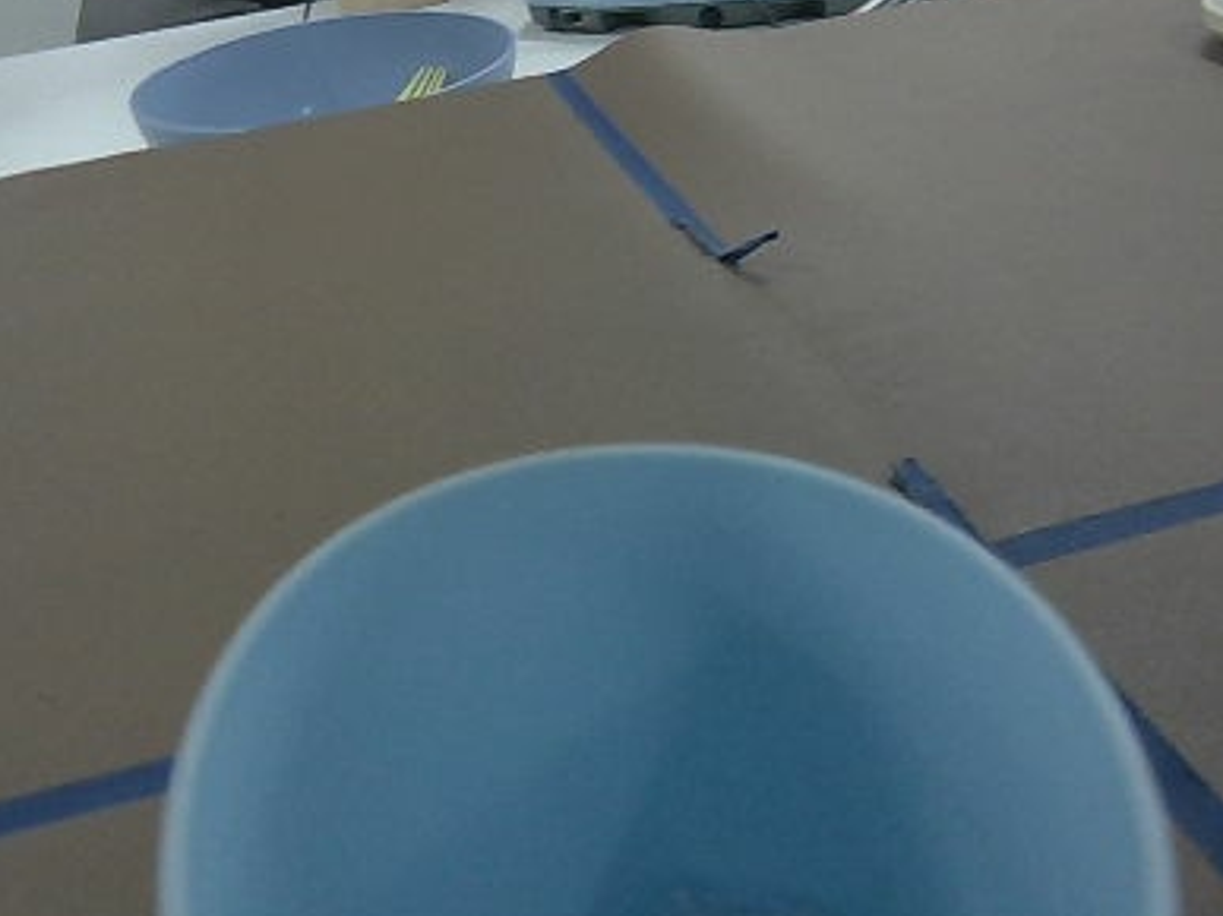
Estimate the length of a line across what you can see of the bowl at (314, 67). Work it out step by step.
Actual size ≈ 19.8 cm
Edges: (130, 105), (511, 29)
Size in pixels = √((511 − 130)² + (105 − 29)²) = 389 px
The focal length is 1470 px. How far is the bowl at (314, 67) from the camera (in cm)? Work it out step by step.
Distance = focal length × actual size / size in pixels = 1470 × 19.8 / 389 = 74.8 cm
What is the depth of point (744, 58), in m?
0.648
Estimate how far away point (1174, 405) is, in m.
0.355
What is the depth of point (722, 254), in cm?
46.3
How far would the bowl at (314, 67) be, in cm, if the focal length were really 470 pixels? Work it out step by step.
Distance = focal length × actual size / size in pixels = 470 × 19.8 / 389 = 23.9 cm
